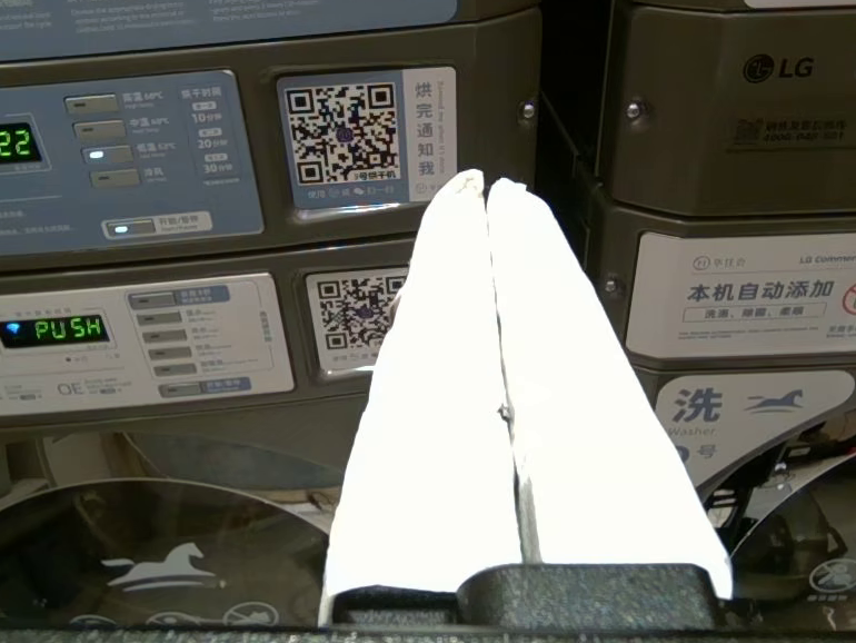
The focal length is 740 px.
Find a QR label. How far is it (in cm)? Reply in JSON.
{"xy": [351, 296], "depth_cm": 49.3}
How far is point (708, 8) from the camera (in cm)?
39.7
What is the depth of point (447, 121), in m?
0.428
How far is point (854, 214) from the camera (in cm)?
47.1
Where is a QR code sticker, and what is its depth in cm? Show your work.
Pixel: (346, 140)
Opposite edges: (291, 138), (398, 129)
Span in pixels = sqrt((398 - 291)^2 + (138 - 129)^2) = 107 px
Real span: about 6.1 cm
Distance from the camera = focal length * real span / span in pixels = 740 * 6.1 / 107 = 42.2 cm
